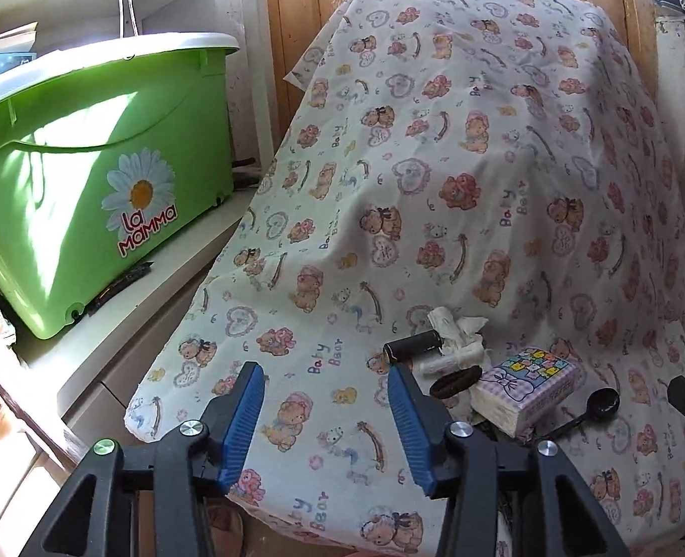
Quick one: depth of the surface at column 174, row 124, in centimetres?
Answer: 30.9
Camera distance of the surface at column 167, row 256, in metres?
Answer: 0.349
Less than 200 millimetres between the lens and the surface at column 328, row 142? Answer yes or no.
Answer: No
